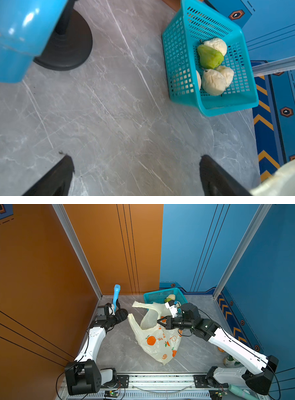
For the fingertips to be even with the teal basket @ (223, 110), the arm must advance 21 centimeters.
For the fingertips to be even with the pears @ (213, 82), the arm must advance 33 centimeters.
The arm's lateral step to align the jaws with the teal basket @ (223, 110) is 20 centimeters right.
